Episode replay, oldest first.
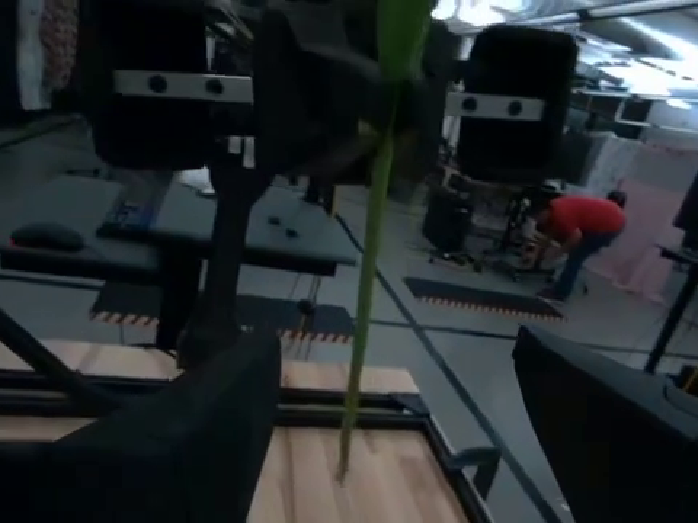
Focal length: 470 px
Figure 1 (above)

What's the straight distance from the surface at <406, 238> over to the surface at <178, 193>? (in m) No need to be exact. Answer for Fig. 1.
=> 3.9
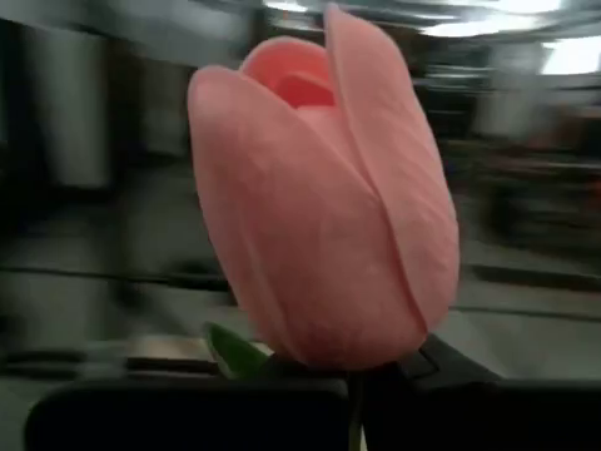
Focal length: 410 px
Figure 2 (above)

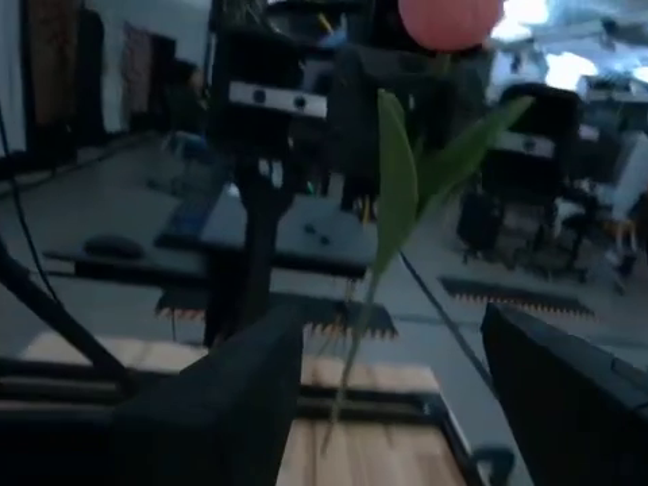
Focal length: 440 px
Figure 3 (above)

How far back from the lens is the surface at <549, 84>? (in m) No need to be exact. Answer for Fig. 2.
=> 4.3
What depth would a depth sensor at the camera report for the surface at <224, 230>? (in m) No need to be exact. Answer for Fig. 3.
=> 1.1
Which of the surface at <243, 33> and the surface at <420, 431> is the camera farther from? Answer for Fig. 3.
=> surface at <420, 431>
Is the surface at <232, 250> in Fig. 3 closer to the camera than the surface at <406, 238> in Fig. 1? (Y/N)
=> Y
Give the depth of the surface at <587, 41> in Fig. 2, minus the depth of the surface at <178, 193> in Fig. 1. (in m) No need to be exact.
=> 3.0
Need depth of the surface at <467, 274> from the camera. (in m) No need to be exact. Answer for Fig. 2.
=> 3.5
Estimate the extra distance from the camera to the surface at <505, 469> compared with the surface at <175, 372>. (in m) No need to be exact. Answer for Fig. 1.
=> 1.2
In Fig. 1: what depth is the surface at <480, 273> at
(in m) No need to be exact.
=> 4.5
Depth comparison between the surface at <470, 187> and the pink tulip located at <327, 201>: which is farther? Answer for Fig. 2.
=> surface at <470, 187>
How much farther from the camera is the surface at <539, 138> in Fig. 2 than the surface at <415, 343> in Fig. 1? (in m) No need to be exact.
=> 1.4
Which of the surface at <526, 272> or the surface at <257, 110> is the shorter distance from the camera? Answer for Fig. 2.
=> surface at <257, 110>
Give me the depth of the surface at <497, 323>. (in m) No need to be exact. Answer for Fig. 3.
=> 0.1
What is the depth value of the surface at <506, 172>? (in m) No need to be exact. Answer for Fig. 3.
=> 0.2
